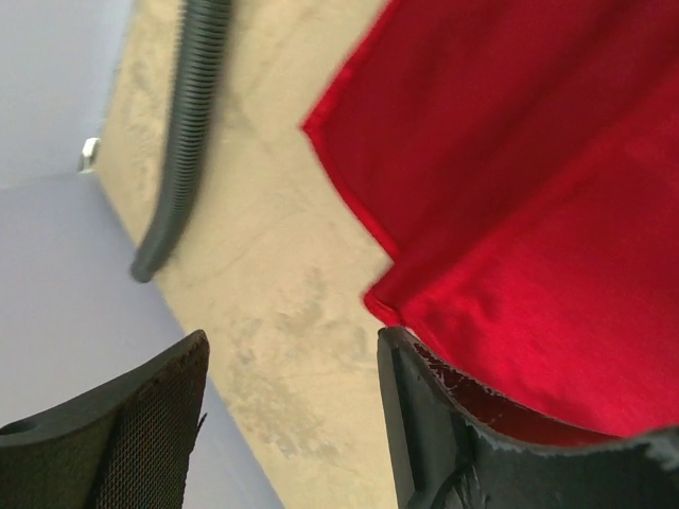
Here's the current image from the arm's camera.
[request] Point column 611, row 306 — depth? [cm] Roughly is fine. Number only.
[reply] 17
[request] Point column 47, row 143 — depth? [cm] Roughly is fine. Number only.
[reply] 42
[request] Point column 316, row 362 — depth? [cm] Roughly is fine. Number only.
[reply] 30
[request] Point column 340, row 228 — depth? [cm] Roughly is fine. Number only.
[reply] 25
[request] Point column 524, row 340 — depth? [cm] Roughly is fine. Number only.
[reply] 19
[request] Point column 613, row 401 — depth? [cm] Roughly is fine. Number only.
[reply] 18
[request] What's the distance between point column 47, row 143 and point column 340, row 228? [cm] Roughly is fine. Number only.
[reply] 33
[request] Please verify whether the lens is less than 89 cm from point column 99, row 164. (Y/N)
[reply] Y
